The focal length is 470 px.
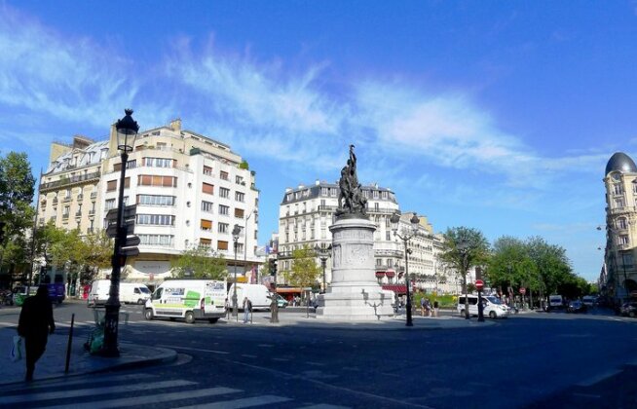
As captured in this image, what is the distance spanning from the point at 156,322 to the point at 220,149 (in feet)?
170

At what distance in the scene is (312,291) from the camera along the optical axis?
254ft

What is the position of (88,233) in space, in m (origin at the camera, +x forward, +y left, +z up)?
(65.56, 31.86, -3.97)

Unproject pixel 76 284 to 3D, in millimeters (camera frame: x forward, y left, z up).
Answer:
(64375, 32868, -10912)

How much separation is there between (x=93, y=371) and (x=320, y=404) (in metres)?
5.32

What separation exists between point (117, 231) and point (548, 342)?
1505cm

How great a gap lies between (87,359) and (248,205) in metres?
64.0

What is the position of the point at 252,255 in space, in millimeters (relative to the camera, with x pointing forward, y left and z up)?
(73062, 10133, -7881)

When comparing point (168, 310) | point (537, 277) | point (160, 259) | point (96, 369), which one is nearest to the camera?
point (96, 369)

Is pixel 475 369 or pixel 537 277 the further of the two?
pixel 537 277

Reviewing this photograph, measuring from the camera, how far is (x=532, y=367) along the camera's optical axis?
10.8 m

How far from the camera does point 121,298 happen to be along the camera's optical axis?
49.2 meters

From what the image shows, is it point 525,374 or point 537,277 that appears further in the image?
point 537,277

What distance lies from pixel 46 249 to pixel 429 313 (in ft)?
153

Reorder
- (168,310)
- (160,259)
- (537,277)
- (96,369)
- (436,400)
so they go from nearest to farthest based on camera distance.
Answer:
(436,400) < (96,369) < (168,310) < (160,259) < (537,277)

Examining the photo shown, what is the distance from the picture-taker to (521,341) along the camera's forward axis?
17.7 meters

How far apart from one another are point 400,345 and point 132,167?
57366 millimetres

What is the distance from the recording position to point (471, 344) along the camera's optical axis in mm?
16531

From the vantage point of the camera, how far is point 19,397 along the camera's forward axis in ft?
23.6

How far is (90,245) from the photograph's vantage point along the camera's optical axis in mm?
59219

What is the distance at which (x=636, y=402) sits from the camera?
7152mm

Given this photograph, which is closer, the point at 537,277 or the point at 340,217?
the point at 340,217

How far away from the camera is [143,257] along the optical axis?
204ft
